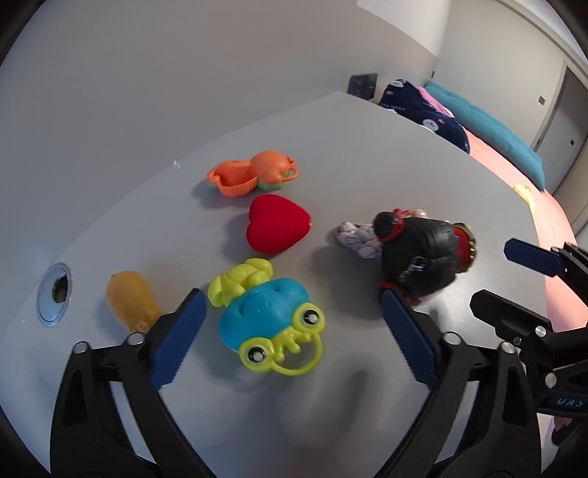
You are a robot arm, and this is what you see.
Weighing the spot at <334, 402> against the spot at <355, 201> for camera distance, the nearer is the spot at <334, 402>.
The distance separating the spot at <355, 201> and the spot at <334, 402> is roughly 16.8 cm.
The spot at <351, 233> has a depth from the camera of 16.8 cm.
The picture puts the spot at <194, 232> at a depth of 16.8 cm.
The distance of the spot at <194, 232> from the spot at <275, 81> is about 24.3 cm.
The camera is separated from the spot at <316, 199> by 20.2 cm.
